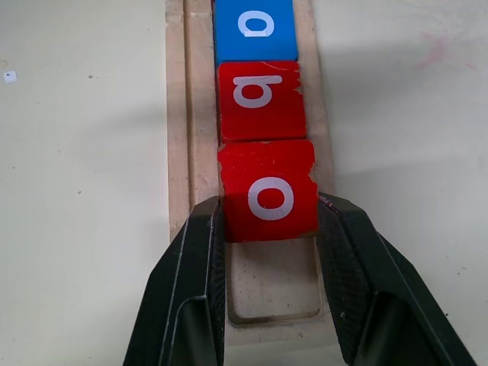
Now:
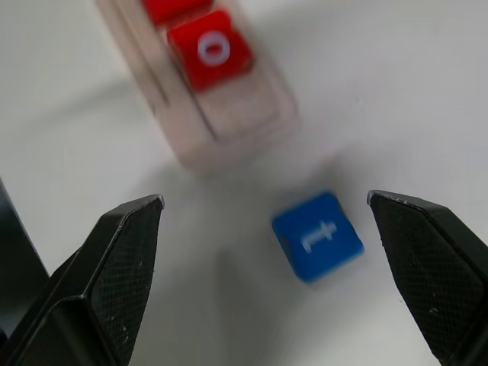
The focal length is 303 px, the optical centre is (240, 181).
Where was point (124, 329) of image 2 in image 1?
on the gripper
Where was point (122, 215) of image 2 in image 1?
on the gripper
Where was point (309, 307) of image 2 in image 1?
out of view
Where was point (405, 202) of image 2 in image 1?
on the gripper
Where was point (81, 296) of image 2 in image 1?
on the gripper
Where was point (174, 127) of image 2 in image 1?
hidden
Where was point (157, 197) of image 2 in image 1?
on the gripper
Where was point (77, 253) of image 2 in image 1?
on the gripper
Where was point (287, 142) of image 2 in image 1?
hidden
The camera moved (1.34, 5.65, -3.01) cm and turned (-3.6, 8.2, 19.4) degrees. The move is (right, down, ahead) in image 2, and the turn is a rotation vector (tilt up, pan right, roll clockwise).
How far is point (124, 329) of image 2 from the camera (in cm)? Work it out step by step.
Same point in image 1: it moves with the camera, so can't triangulate
Estimated depth ≈ 6.8 cm
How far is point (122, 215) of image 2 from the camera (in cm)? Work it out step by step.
Same point in image 1: it moves with the camera, so can't triangulate
Estimated depth ≈ 7.5 cm
